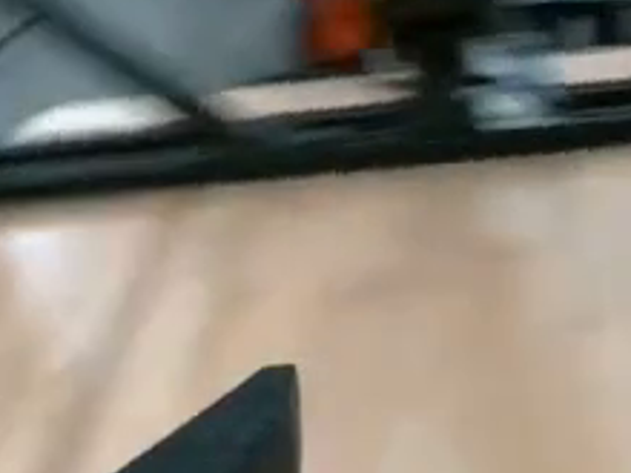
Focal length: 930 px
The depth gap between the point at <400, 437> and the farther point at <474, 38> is 8.5 inches.
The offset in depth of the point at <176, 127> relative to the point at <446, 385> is 10.8 inches.
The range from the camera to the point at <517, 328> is 17.8 inches.
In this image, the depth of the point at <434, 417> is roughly 16.1 inches.
